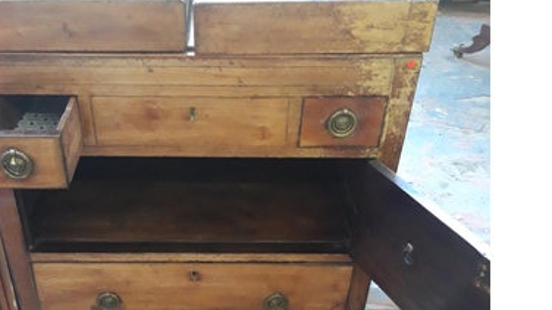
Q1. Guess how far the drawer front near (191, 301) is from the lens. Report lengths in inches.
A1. 55.0

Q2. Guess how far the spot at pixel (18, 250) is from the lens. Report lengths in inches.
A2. 51.6

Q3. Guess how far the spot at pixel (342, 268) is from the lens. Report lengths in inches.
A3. 52.8

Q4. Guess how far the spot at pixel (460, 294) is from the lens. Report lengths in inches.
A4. 41.4

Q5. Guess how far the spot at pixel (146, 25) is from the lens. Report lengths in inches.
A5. 44.8

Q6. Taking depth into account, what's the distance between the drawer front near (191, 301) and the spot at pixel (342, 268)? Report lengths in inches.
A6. 10.4

